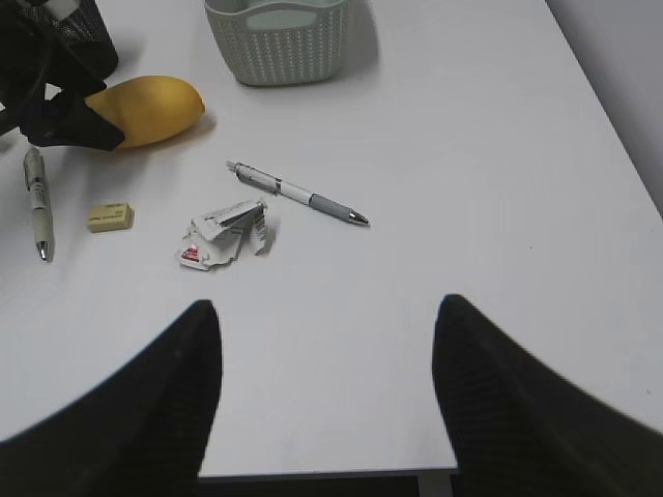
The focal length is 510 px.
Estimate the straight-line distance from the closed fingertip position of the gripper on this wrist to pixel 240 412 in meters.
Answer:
0.240

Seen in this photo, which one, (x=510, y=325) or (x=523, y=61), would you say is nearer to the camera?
(x=510, y=325)

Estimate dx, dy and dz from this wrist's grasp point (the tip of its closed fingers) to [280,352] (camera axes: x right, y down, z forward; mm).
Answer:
(-36, 61, 236)

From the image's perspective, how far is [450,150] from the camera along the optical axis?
470 millimetres

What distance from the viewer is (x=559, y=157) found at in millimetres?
458

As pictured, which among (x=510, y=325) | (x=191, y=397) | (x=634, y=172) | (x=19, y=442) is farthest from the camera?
(x=634, y=172)

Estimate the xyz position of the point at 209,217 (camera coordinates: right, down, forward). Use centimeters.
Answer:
(-9.8, -0.9, 40.4)

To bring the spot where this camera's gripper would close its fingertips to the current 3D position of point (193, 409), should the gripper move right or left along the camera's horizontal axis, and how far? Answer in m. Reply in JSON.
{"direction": "left", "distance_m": 0.026}

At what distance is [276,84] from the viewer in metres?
0.535

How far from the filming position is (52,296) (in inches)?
15.53

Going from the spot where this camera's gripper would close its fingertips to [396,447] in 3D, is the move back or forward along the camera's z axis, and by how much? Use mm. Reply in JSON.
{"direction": "forward", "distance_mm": 195}

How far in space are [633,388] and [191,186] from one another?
14.73 inches

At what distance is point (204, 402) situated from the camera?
0.348ft

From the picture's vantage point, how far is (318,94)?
529mm

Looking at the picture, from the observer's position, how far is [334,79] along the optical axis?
54.3 cm

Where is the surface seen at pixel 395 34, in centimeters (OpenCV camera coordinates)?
(7.1, -22.4, 58.6)

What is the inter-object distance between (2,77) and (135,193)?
0.449ft

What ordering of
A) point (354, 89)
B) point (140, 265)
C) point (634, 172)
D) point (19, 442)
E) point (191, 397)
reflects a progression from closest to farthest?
point (19, 442) → point (191, 397) → point (140, 265) → point (634, 172) → point (354, 89)

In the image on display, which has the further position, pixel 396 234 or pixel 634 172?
pixel 634 172

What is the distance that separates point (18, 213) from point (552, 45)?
55.8cm

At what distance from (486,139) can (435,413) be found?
0.865 feet

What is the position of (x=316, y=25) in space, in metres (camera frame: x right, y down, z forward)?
(-0.016, -0.190, 0.474)

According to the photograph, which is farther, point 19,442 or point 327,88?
point 327,88

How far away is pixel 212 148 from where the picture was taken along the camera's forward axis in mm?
487

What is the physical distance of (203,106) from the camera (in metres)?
0.493

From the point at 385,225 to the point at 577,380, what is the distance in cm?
17.7

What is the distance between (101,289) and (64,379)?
0.072m
